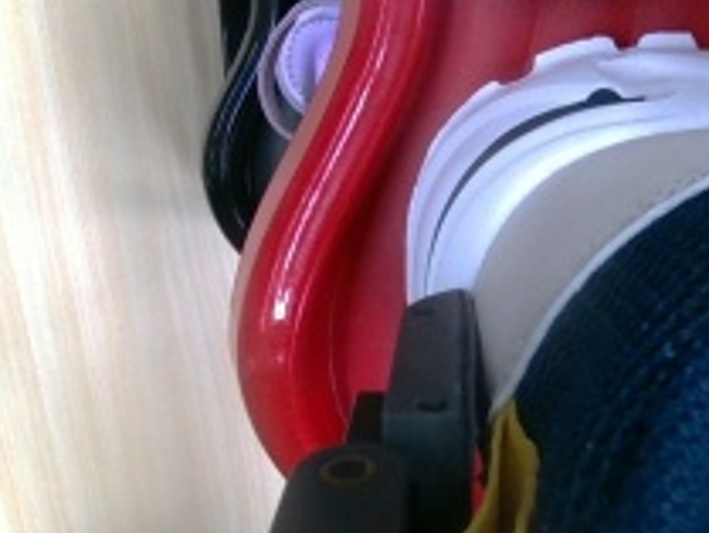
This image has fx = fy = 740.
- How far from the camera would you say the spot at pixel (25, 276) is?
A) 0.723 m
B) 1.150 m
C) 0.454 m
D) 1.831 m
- C
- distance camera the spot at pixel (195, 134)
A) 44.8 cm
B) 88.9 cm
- A
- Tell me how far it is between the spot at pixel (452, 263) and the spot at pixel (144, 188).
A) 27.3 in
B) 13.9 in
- B
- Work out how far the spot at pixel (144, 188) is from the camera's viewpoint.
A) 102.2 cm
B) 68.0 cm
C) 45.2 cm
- C
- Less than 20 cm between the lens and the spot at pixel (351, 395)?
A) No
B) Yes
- B
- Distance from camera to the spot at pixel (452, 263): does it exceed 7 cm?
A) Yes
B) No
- A
